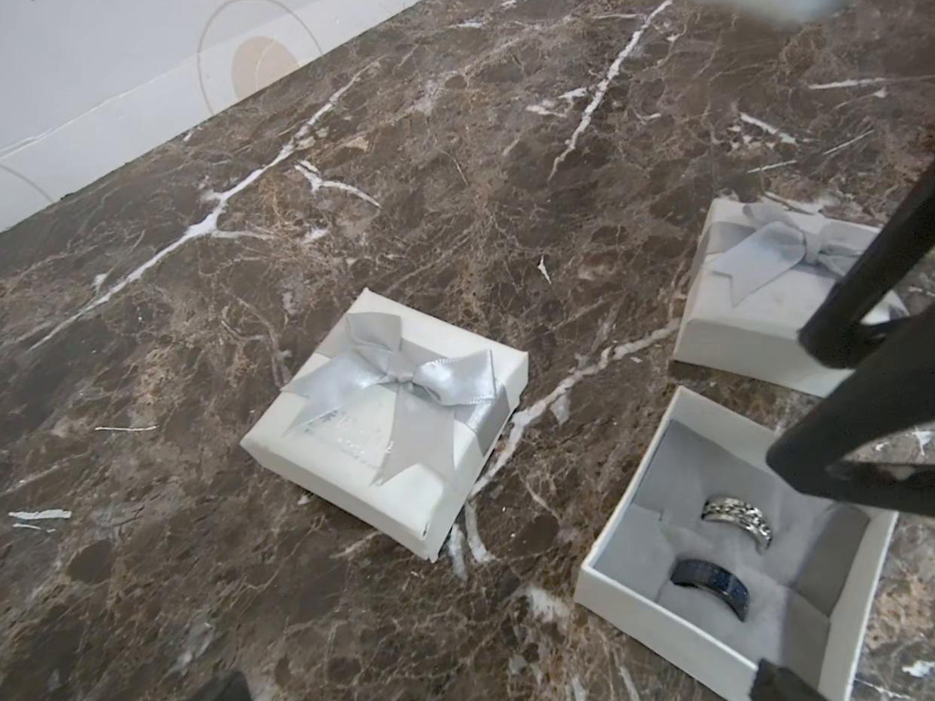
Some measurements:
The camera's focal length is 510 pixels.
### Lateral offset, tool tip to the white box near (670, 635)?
I'd say 49 mm right.

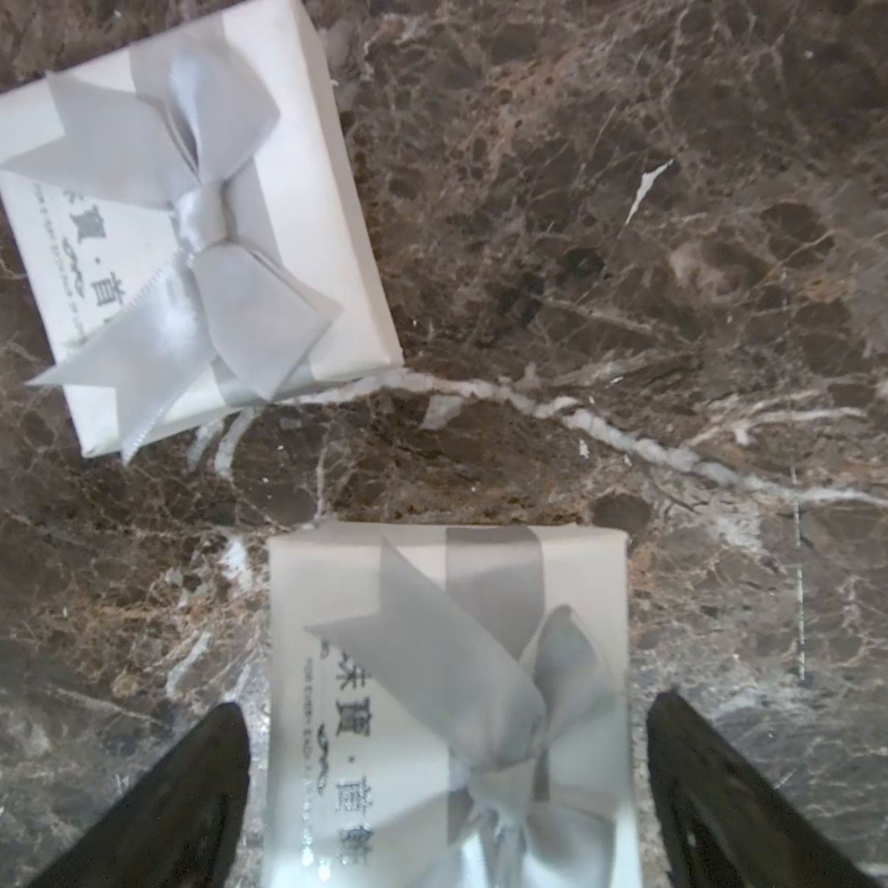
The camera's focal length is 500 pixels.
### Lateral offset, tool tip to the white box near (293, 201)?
I'd say 32 mm left.

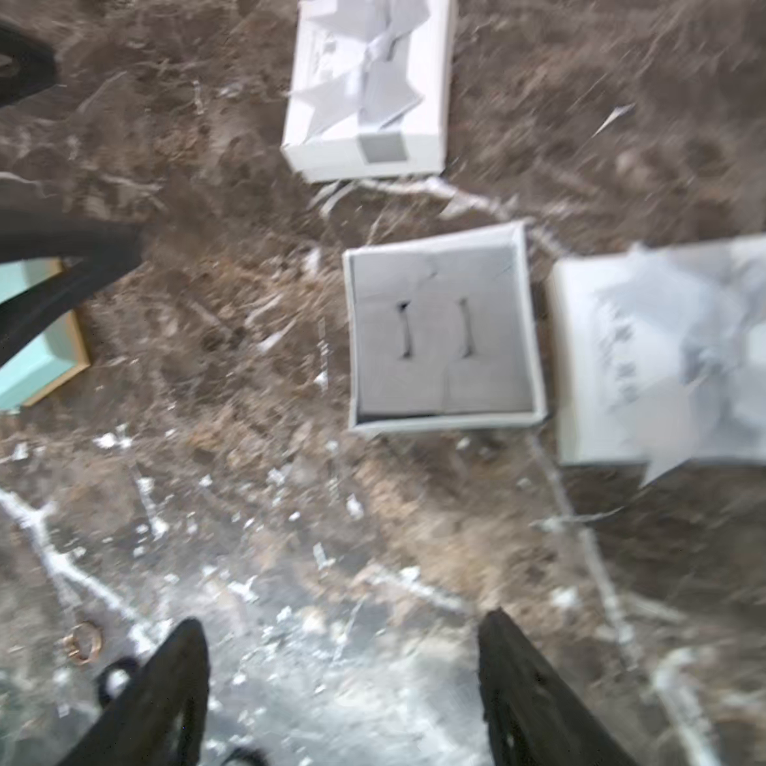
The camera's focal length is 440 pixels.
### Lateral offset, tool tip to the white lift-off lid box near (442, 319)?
I'd say 38 mm right.

